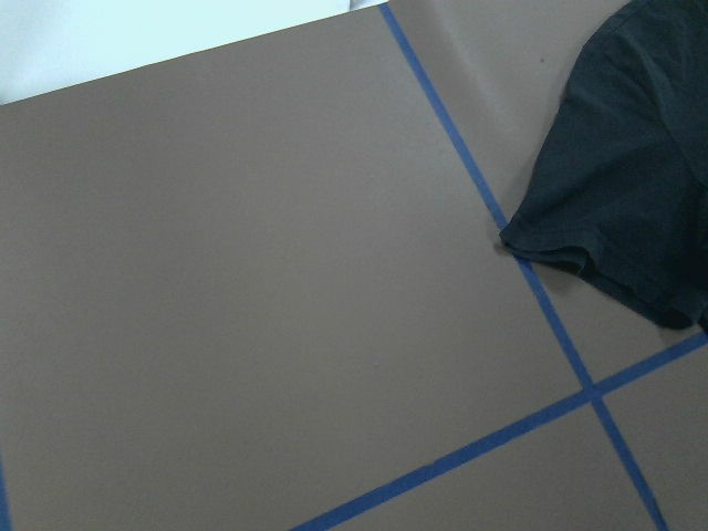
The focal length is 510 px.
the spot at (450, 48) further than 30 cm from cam yes
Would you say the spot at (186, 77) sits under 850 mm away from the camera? yes
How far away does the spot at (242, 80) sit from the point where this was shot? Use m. 0.461 m
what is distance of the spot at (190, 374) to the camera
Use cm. 36.9 cm
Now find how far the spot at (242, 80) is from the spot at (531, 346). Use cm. 33.5 cm
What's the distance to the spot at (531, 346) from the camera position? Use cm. 39.6 cm
